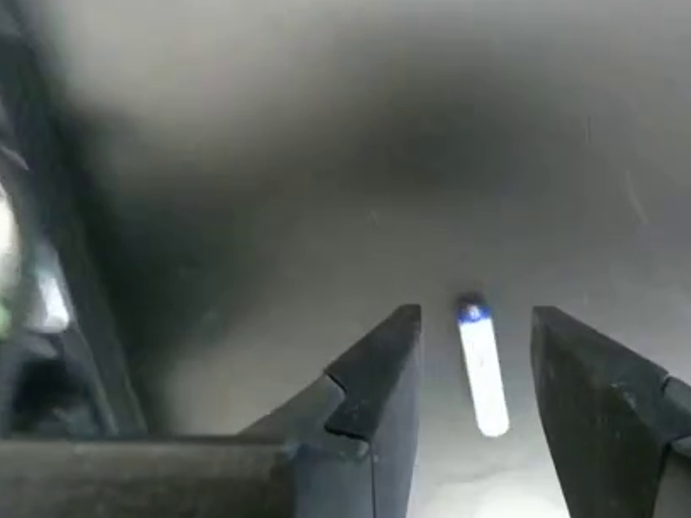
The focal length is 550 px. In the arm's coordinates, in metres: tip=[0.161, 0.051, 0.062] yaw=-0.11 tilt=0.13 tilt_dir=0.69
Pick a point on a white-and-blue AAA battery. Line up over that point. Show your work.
White-and-blue AAA battery: at (474, 313)
Where the gripper would land: (440, 251)
Error right in the image ≈ 0.010 m
Error up in the image ≈ -0.019 m
Image right, in the arm's axes = (cos(yaw), sin(yaw)) = (cos(-0.11), sin(-0.11)) = (0.994, -0.110)
Image up, in the arm's axes = (-sin(yaw), cos(yaw)) = (0.110, 0.994)
Move = error right * image right + error up * image up = 0.010 * (0.994, -0.110) + (-0.019) * (0.110, 0.994) = (0.008, -0.020) m
New position = tip + move = (0.161, 0.051) + (0.008, -0.020) = (0.169, 0.031) m
Length of the move = sqrt(0.008^2 + (-0.020)^2) = 0.022 m
Lined up before moving (within 0.02 m)? 0.022 >= 0.02, so no
